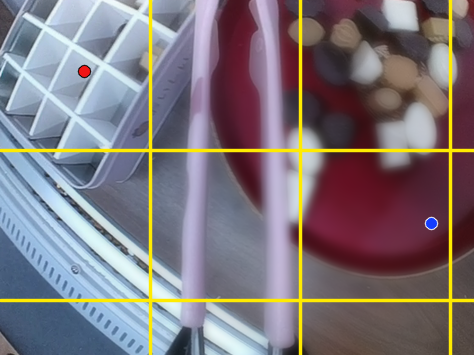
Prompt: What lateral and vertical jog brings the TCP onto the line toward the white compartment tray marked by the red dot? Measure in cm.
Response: 13.5 centimeters to the left and 8.5 centimeters up

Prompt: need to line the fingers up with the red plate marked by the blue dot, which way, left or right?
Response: right

